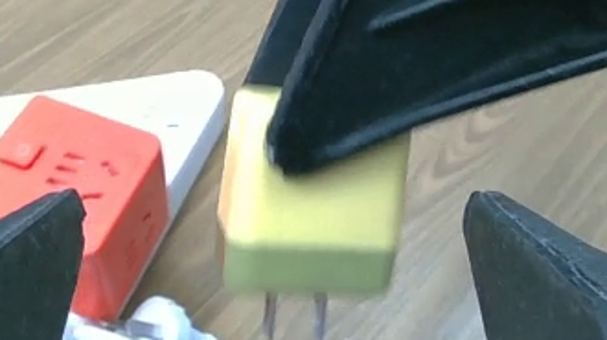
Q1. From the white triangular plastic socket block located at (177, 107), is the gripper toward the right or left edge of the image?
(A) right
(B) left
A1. A

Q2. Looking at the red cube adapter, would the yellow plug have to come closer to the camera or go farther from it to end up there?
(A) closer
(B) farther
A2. B

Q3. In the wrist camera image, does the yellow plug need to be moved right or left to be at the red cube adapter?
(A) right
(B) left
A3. B

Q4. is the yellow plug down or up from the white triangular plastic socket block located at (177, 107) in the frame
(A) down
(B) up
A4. A

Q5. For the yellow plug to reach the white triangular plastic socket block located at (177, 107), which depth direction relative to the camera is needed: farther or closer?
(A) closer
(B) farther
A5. B

